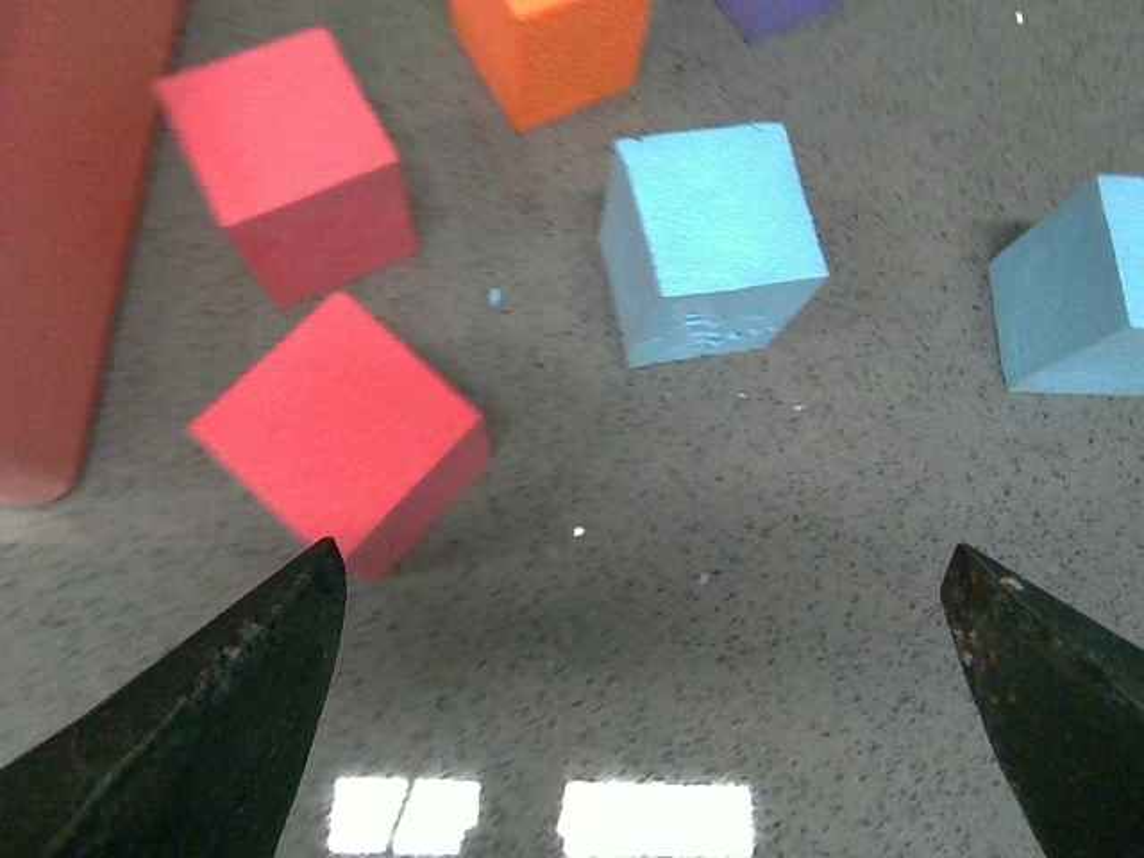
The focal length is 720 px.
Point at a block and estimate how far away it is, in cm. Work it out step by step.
Position in the image: (292, 156)
Edges: (210, 204), (377, 123)
Size in the image = √((377 - 210)² + (204 - 123)²) = 186 px
Real size ≈ 6.0 cm
Depth = focal length × real size / size in the image = 720 × 6.0 / 186 = 23.2 cm
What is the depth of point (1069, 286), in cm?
25.7
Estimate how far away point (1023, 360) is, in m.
0.279
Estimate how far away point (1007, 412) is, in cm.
29.3
